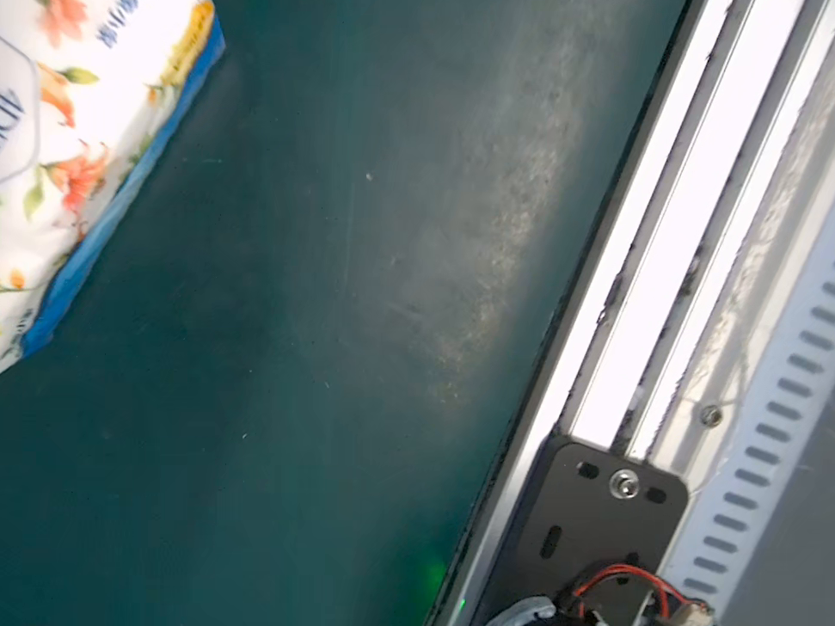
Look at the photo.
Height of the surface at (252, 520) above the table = 0 millimetres.
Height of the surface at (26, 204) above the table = 73 millimetres.
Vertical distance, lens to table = 239 millimetres.
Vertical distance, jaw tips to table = 154 millimetres.
